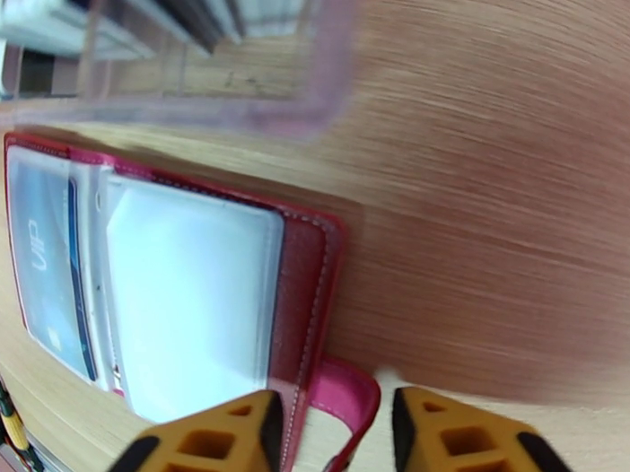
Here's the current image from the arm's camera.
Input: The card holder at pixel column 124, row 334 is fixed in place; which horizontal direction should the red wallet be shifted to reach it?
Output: left
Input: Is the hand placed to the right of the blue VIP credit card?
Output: Yep
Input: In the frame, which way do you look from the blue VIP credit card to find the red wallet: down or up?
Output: down
